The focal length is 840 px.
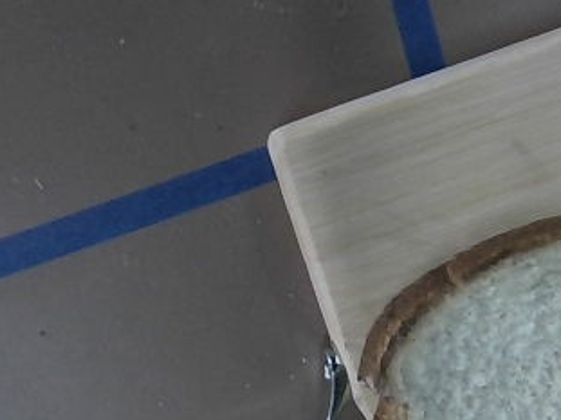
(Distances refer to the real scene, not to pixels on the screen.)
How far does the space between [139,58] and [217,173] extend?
0.035 meters

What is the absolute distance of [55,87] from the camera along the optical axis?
21.9cm

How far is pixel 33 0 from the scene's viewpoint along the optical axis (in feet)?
0.708

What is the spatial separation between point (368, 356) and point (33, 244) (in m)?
0.094

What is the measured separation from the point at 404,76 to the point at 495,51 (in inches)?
0.98

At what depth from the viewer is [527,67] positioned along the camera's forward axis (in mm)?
220

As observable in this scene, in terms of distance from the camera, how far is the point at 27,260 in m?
0.225

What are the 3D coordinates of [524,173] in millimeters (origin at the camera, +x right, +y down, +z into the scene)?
(65, -10, 225)

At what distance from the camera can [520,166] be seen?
22.4cm

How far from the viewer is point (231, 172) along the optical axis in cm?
22.9

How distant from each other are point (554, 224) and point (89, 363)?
132mm

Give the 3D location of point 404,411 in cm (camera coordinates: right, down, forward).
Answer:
(3.3, 5.4, 21.8)

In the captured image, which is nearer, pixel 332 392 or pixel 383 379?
pixel 383 379

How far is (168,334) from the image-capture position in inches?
9.19

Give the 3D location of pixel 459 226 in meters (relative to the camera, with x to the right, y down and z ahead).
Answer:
(0.048, 0.004, 0.225)

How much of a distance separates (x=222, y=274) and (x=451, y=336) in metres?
0.065

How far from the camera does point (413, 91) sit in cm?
21.9

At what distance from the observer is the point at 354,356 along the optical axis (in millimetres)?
227

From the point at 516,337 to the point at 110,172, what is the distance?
0.116 meters
